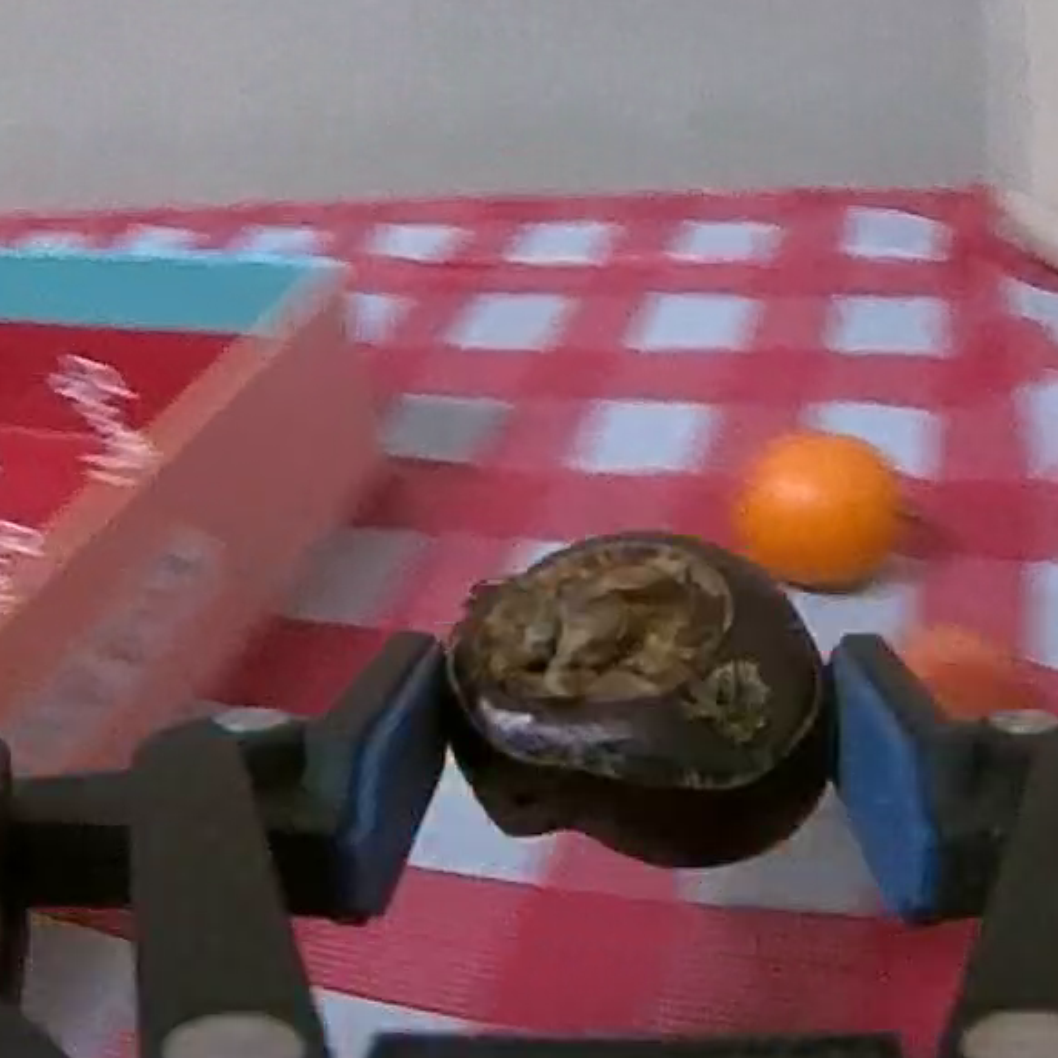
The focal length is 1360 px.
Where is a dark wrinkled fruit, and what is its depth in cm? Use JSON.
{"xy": [637, 688], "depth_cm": 11.8}
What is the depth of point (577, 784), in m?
0.118
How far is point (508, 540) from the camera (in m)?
0.298
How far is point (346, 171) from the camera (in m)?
0.555
